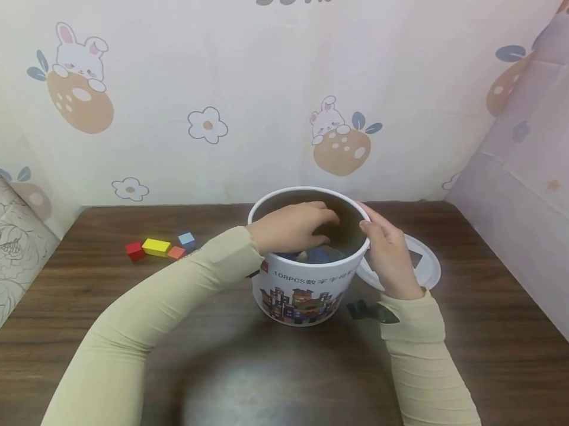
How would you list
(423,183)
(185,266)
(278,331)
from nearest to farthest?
(185,266)
(278,331)
(423,183)

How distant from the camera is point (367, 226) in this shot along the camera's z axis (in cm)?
38.8

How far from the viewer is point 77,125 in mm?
530

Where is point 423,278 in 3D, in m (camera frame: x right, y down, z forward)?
(0.278, 0.147, 0.592)

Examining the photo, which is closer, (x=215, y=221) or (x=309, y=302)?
(x=309, y=302)

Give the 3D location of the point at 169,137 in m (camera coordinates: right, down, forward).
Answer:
(-0.253, -0.185, 0.585)

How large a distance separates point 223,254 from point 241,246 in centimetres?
2.3

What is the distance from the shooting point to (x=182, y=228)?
0.653 meters

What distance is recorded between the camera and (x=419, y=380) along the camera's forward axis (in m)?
0.363

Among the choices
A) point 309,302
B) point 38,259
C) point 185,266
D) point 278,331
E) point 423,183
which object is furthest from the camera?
point 423,183

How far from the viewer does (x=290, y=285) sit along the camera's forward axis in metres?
0.391

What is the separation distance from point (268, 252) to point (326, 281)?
100mm

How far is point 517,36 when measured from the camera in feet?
1.588

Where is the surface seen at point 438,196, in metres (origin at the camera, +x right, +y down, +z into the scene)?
(0.400, -0.049, 0.778)

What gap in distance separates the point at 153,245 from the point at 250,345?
310mm

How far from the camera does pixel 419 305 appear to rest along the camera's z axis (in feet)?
1.197

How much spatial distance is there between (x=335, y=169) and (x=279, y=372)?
1.603 feet

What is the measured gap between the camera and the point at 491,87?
0.545m

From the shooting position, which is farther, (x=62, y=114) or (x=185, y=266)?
(x=62, y=114)

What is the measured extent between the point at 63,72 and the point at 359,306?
662 mm

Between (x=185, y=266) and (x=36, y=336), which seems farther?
(x=36, y=336)

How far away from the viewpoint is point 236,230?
0.334 metres

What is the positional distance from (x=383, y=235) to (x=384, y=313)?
0.378ft
